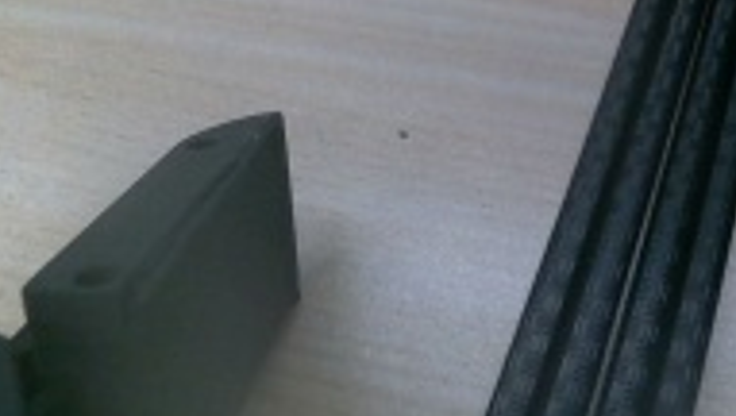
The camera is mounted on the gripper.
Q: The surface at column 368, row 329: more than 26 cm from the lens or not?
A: no
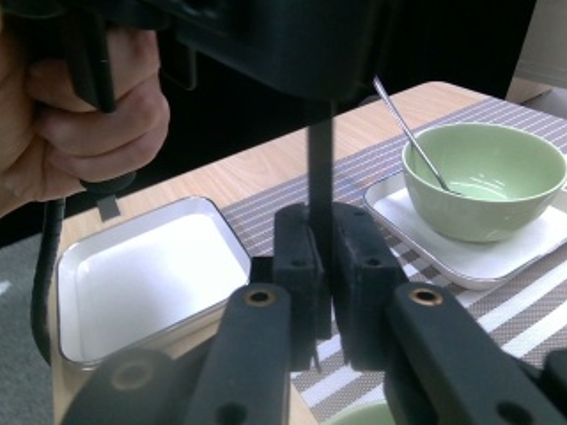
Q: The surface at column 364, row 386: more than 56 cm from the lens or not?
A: no
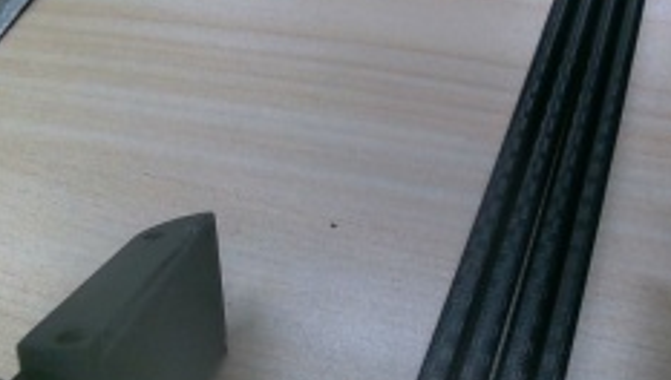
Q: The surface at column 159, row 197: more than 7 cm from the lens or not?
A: yes
